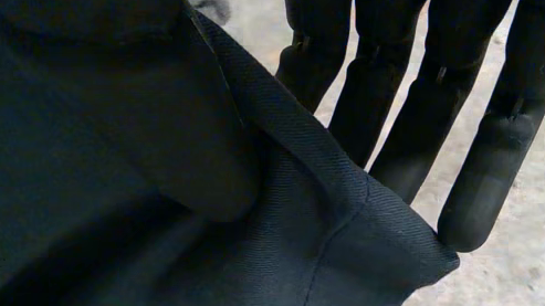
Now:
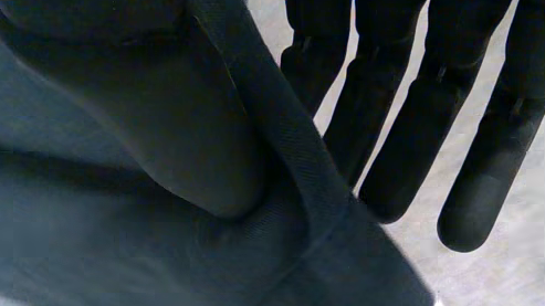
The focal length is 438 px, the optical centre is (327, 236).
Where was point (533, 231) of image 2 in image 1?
out of view
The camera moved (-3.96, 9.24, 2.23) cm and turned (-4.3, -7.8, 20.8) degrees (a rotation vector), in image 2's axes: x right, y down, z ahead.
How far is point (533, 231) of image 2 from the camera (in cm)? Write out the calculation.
Same point in image 1: out of view, so can't triangulate
Depth by eye: about 60.8 cm
